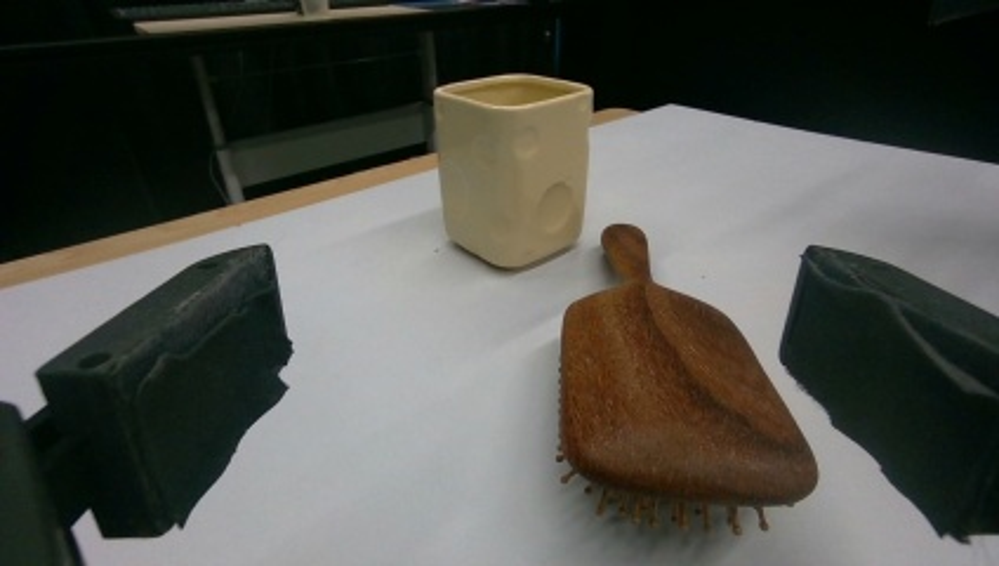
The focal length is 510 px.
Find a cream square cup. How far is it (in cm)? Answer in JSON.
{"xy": [512, 119], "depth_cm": 28.7}
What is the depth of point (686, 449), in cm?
15.9
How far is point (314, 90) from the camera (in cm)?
183.8
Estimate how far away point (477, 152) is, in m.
0.31
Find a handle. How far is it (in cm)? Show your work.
Pixel: (623, 239)
Edges: (606, 252), (646, 252)
Span in the image = 646 - 606 = 40 px
Actual span: about 2.5 cm
Depth = focal length * actual span / span in the image = 510 * 2.5 / 40 = 31.9 cm
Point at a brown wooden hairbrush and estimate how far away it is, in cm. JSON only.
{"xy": [684, 442], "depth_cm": 16.0}
